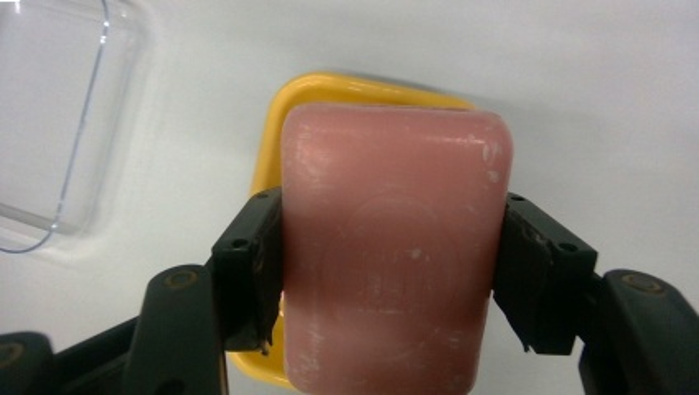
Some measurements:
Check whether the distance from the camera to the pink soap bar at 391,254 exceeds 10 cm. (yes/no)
no
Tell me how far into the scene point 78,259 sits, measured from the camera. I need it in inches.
I'd say 7.6 in.
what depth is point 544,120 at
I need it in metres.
Approximately 0.168 m.
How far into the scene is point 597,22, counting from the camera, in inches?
Close to 6.5 in.
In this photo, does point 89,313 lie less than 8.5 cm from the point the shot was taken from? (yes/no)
no
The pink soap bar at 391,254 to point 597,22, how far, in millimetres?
Around 170 mm.
